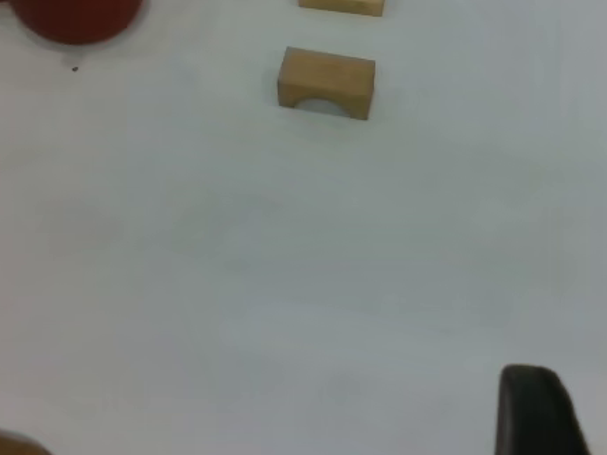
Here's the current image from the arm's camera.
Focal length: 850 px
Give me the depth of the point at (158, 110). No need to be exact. 57 centimeters.
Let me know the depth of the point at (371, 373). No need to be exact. 48 centimeters.
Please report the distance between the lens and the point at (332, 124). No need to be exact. 56 centimeters.
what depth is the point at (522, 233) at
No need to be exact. 52 centimeters.
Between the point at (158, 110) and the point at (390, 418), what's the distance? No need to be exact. 25 centimeters.
